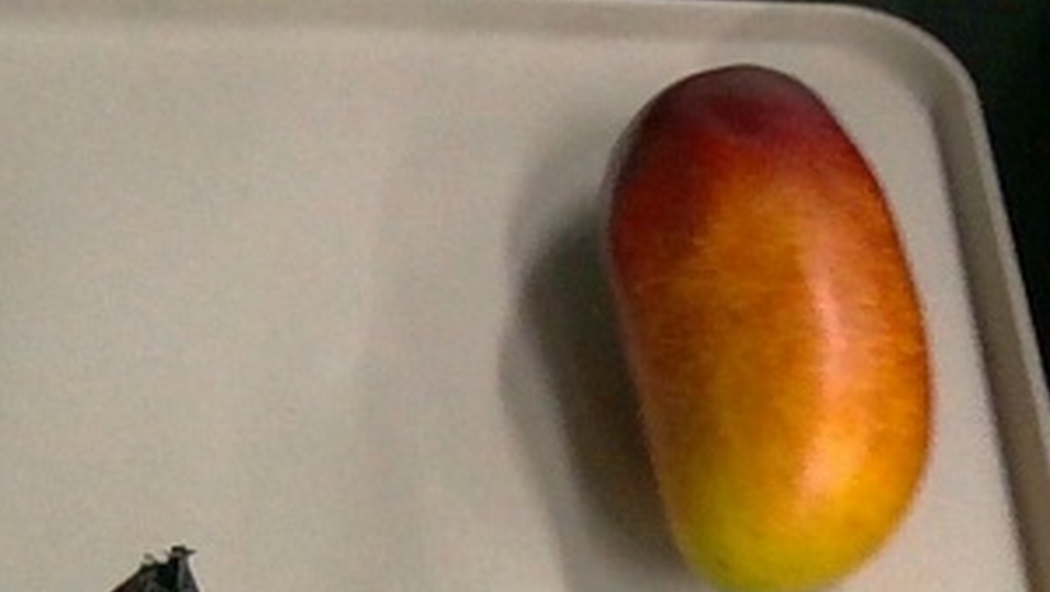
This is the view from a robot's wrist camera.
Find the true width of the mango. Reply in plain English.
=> Best guess: 5.6 cm.
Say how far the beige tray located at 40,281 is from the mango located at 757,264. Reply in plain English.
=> Estimated: 16.6 cm.
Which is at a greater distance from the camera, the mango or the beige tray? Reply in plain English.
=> I'd go with the beige tray.
